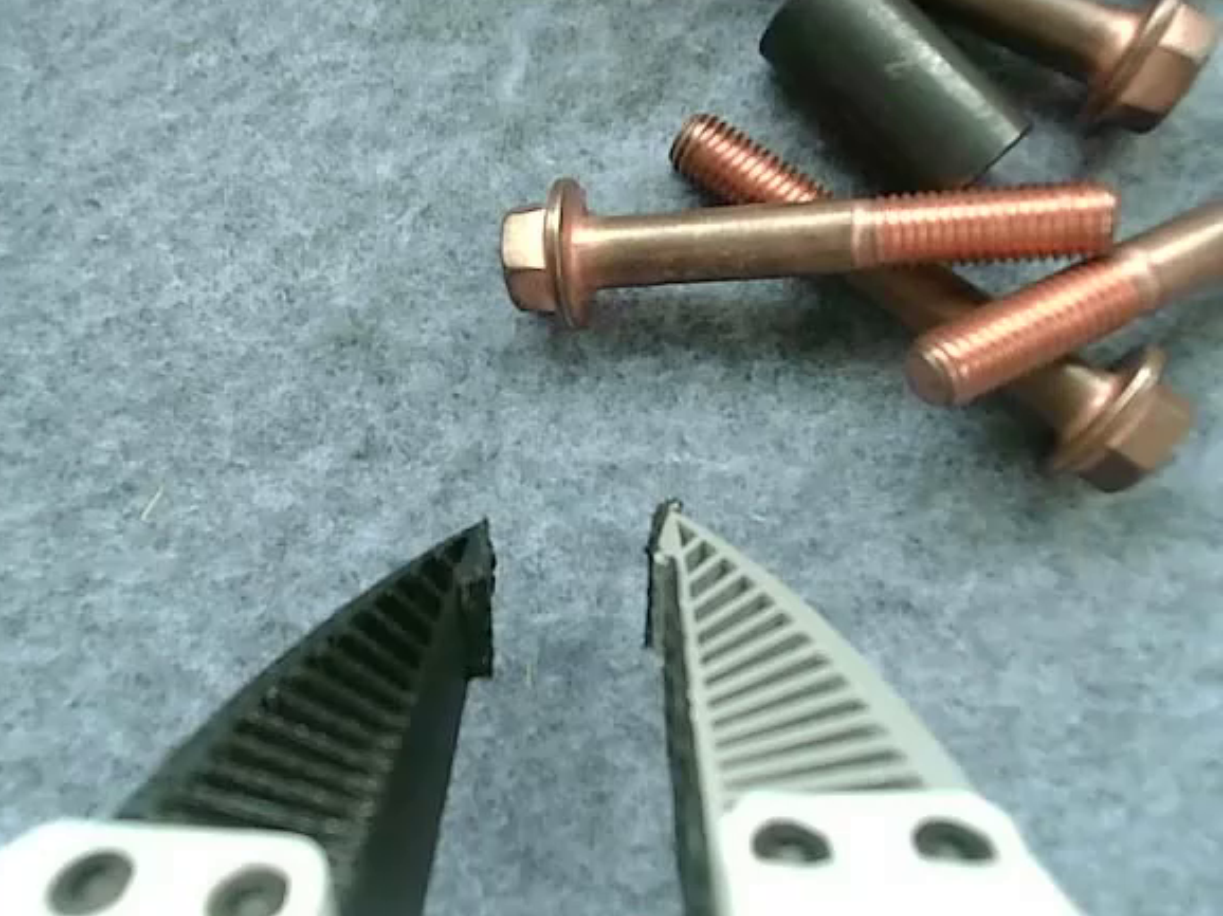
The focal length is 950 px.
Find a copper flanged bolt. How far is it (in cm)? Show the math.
Position in the image: (561, 252)
Edges: (502, 252), (1039, 256)
Apparent size = sqrt((1039 - 502)^2 + (256 - 252)^2) = 537 px
Real size ≈ 6.7 cm
Depth = focal length * real size / apparent size = 950 * 6.7 / 537 = 11.9 cm
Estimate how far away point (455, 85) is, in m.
0.147
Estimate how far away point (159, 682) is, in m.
0.144
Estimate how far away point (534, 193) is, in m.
0.144
